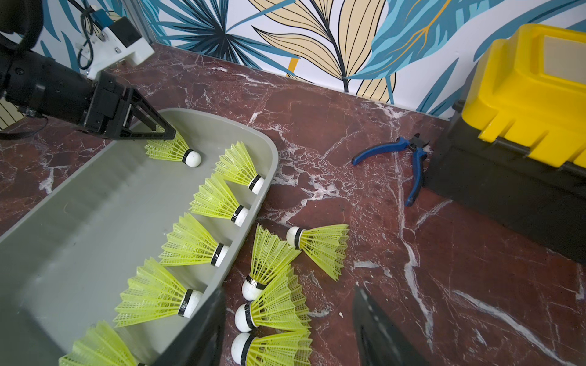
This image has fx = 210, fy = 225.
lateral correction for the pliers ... right
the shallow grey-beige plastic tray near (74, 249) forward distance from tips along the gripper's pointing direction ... 0.153 m
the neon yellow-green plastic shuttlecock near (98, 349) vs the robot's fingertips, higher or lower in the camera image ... lower
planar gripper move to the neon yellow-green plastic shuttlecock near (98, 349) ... 0.179 m to the left, then 0.132 m down
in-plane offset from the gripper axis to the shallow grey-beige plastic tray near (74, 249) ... 0.303 m to the left, then 0.122 m down
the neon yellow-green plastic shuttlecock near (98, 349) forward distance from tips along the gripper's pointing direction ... 0.043 m
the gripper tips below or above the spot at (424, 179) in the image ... below
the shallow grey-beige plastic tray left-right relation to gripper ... left
